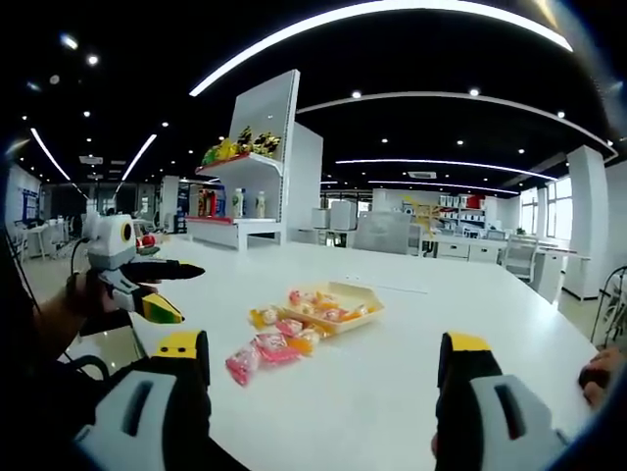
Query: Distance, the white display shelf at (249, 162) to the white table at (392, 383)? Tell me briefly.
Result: About 1.210 metres.
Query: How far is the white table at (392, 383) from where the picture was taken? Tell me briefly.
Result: The depth is 0.206 metres.
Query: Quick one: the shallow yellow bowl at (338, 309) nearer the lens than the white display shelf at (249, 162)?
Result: Yep
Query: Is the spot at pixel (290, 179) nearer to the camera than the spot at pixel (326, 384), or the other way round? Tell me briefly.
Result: the spot at pixel (326, 384)
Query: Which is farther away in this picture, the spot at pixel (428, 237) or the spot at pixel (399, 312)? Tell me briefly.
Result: Farther: the spot at pixel (428, 237)
